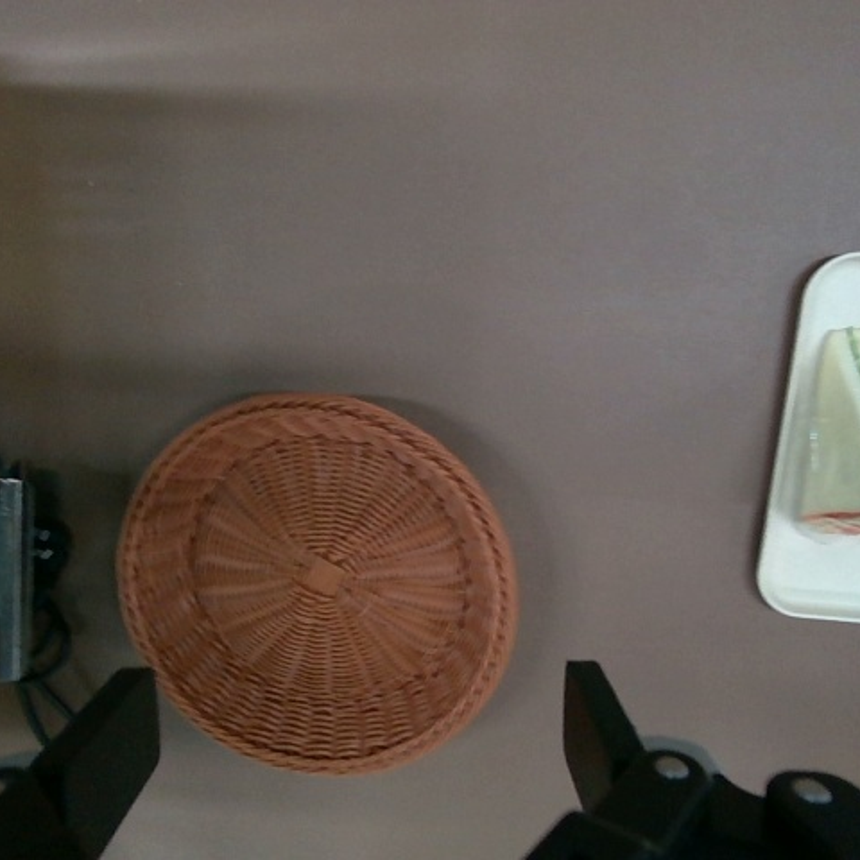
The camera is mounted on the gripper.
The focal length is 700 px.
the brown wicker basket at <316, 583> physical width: 28.9 cm.
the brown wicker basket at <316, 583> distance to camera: 54.4 cm.
